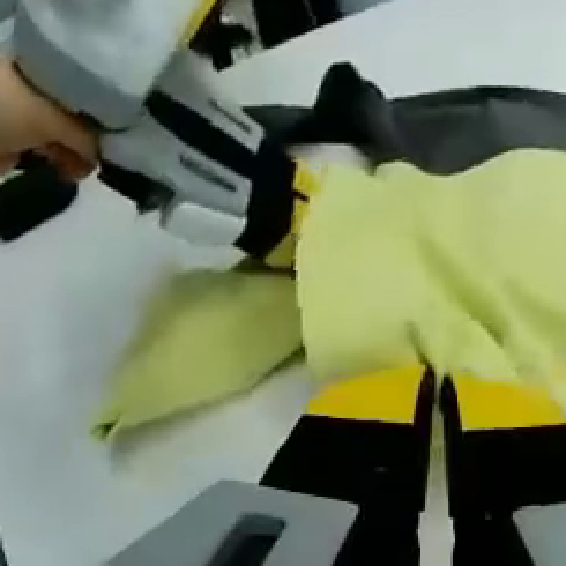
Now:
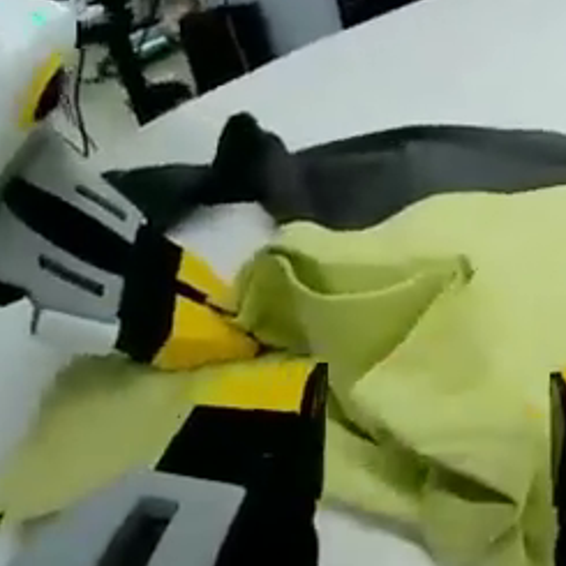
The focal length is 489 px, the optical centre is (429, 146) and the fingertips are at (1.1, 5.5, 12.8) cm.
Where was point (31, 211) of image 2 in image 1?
[169, 117]
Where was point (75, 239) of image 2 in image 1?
[209, 144]
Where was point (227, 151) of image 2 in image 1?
[328, 95]
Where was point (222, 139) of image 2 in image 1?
[324, 85]
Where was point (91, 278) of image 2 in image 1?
[225, 178]
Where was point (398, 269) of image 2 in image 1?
[482, 213]
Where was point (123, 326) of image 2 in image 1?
[247, 224]
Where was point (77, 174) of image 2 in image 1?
[210, 89]
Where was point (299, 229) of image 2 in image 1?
[396, 169]
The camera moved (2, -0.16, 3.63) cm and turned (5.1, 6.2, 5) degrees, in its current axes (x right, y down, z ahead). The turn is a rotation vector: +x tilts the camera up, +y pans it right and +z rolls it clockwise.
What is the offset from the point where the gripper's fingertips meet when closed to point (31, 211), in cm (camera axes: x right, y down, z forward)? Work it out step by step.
Match in image 1: (169, 117)
Lens distortion: too large to triangulate
Depth by eye ≈ 13.7 cm
Right of the camera ≈ -14.9 cm
Down from the camera ≈ 2.4 cm
Offset = (right, down, depth) − fingertips = (-14.9, 2.4, 13.7) − (1.1, 5.5, 12.8) = (-16.0, -3.1, 0.9) cm
Between the fingers? no
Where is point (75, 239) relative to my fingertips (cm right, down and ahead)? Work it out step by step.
Match in image 1: (209, 144)
Lens distortion: too large to triangulate
Depth by eye ≈ 14.8 cm
Right of the camera ≈ -13.5 cm
Down from the camera ≈ 3.5 cm
Offset = (right, down, depth) − fingertips = (-13.5, 3.5, 14.8) − (1.1, 5.5, 12.8) = (-14.6, -2.0, 2.0) cm
Between the fingers? no
